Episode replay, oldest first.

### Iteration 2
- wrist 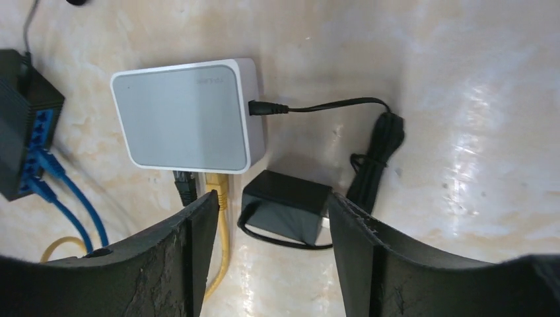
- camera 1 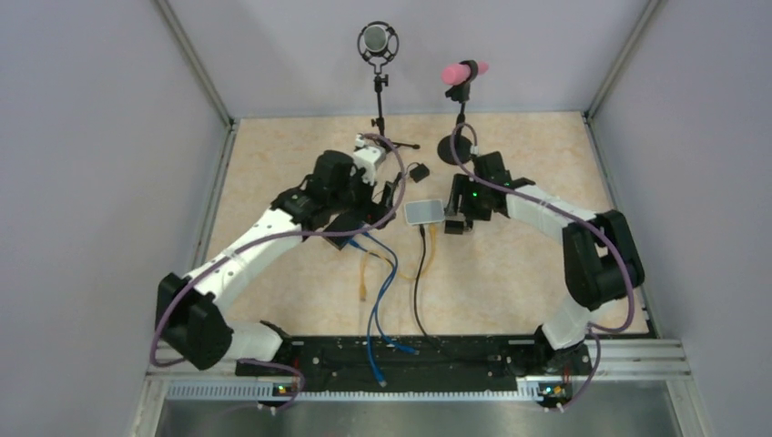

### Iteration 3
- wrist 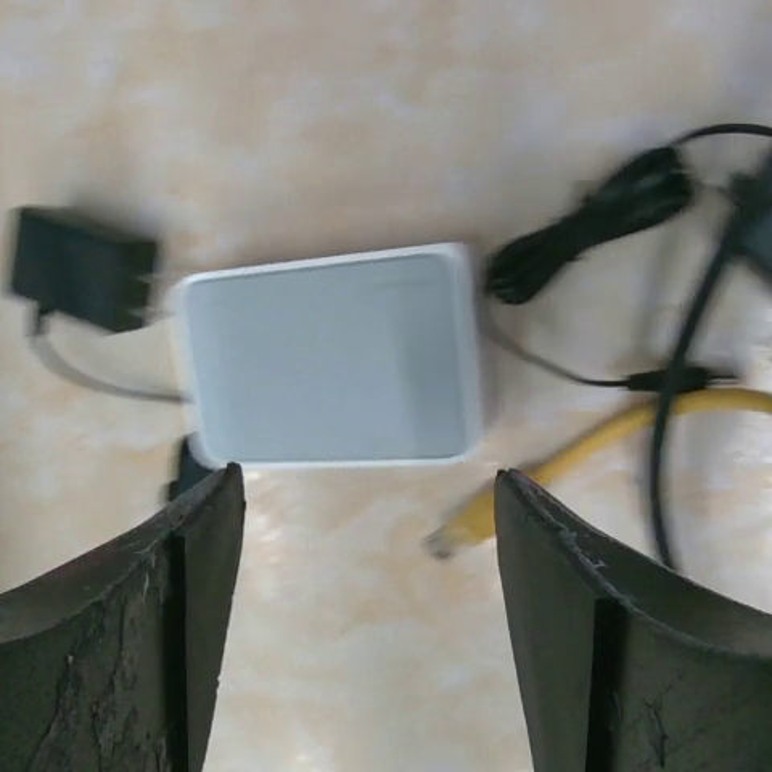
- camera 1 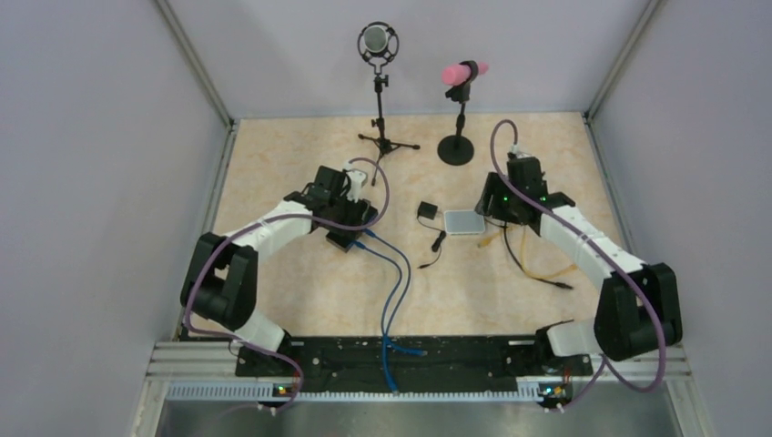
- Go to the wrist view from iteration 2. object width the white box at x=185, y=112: 7 cm
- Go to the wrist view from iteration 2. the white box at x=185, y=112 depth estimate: 18 cm
